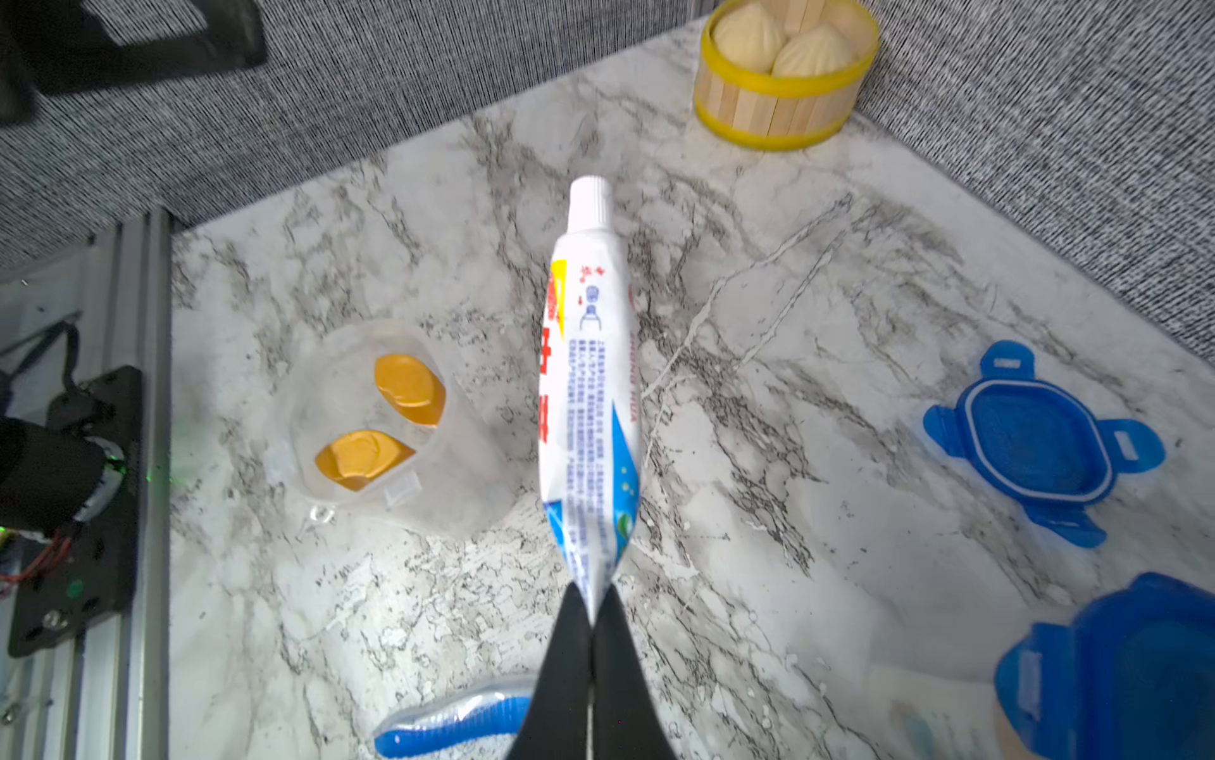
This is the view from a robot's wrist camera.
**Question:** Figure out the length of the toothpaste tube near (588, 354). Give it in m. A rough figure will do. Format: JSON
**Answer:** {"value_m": 0.11}

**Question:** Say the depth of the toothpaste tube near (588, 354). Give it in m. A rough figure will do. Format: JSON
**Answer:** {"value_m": 0.10}

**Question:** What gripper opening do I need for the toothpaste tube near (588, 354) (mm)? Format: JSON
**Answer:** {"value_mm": 24}

